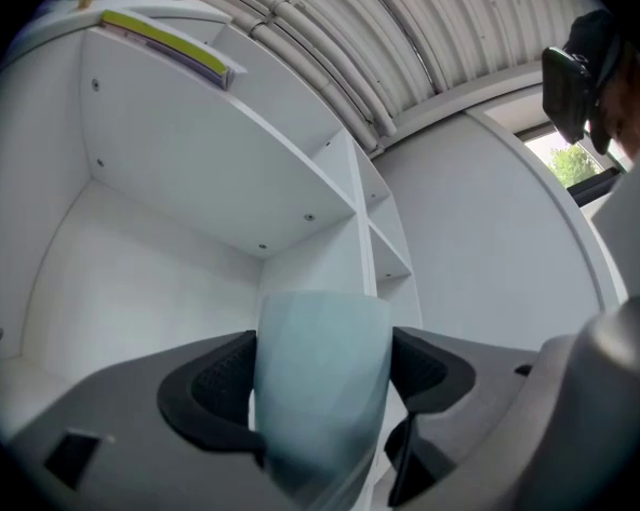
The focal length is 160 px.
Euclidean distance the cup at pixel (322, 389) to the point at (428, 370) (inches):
2.1
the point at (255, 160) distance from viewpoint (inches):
5.8
